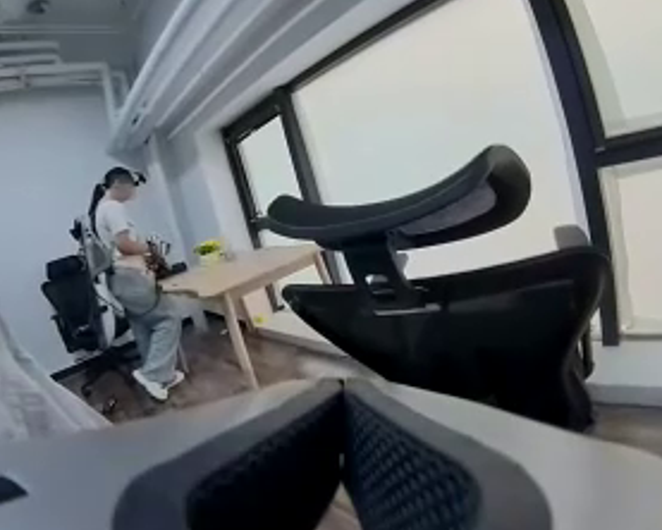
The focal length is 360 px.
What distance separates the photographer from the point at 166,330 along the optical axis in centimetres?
224.0

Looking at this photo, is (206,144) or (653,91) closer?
(653,91)

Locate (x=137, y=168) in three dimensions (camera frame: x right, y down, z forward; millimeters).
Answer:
(-1910, -896, 3211)

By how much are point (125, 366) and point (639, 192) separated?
11.439 feet

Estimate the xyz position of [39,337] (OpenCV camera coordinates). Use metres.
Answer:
(-2.576, 0.733, 2.760)

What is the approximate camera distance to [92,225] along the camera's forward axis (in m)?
2.042

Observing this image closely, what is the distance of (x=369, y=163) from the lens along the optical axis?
1966 mm

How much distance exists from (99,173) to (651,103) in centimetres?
398.0

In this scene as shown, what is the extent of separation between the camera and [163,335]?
2.226m

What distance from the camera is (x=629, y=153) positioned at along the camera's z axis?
101.9 cm

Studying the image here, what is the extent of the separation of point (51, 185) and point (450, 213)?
3642mm

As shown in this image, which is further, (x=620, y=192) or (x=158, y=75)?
(x=158, y=75)

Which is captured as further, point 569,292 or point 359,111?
point 359,111

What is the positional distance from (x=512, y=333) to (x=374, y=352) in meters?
0.265

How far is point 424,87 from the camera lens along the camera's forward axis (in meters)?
1.555

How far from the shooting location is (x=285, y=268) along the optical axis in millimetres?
1729

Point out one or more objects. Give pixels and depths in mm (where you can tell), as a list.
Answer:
- clothing (10, 383)
- chair (455, 287): 451 mm

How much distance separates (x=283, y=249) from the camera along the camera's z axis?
214.7 centimetres
